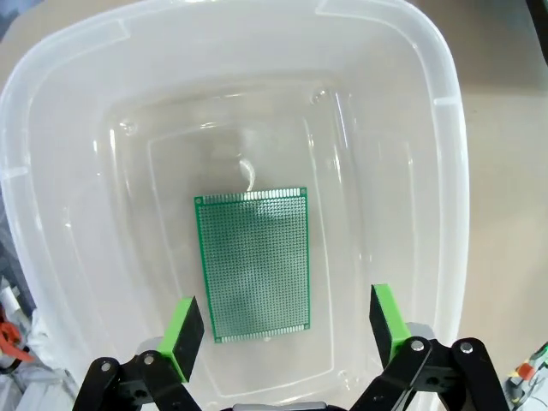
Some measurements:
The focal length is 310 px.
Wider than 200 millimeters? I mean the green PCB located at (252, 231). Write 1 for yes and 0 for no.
0
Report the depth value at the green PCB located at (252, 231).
It's 224 millimeters away.
